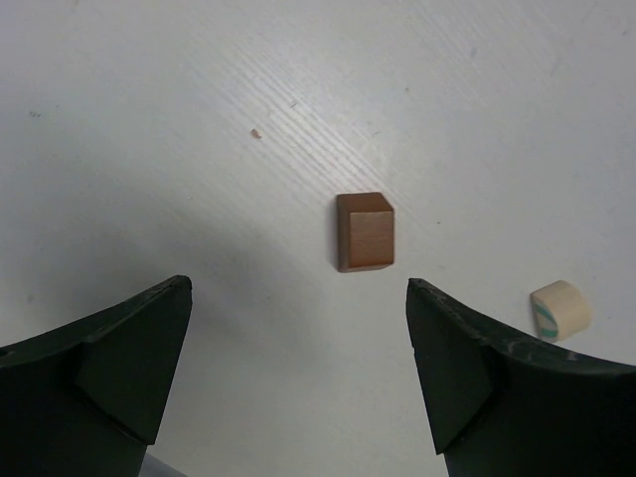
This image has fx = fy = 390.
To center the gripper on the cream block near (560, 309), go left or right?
right
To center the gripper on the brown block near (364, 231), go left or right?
right
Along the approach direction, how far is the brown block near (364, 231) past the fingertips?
around 74 mm
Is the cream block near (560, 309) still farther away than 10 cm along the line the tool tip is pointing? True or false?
false
